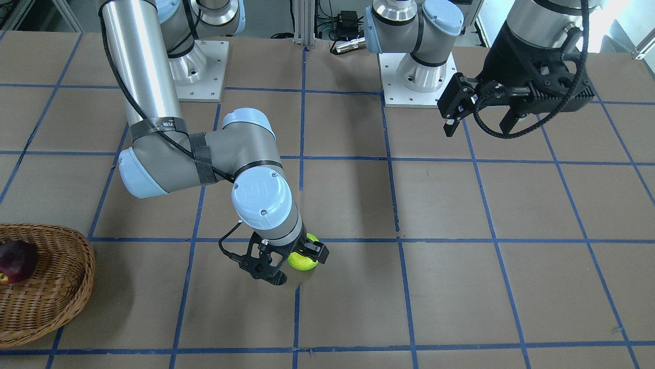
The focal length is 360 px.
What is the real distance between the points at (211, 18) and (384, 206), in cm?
64.6
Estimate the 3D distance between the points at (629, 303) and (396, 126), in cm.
69.6
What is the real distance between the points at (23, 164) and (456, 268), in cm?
111.4
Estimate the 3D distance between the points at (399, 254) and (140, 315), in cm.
58.5
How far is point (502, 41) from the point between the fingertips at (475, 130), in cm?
15.9
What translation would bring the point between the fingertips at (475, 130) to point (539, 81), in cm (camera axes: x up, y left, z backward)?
2.3, 0.5, 17.4
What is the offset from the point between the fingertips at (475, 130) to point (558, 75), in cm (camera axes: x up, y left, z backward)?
3.0, -1.4, 17.6
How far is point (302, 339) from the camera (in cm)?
74.2
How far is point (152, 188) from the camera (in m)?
0.511
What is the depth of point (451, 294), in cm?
80.5
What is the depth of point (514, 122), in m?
0.526
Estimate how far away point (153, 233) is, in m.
0.843
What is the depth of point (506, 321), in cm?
78.0
